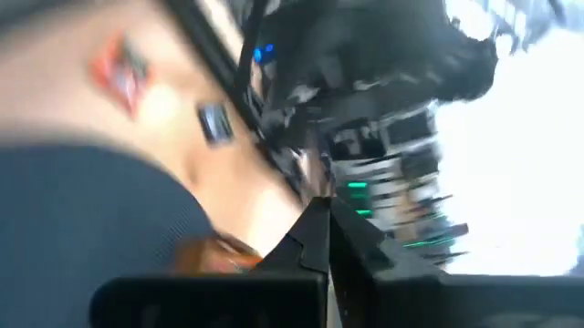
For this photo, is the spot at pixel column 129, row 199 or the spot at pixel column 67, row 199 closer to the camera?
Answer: The spot at pixel column 67, row 199 is closer.
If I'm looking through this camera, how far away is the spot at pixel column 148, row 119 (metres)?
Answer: It's about 0.357 m away.
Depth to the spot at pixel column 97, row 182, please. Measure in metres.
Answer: The depth is 0.277 m.
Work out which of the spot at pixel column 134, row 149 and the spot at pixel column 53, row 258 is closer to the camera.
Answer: The nearer one is the spot at pixel column 53, row 258.
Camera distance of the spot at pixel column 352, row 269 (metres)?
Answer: 0.066 m from the camera.
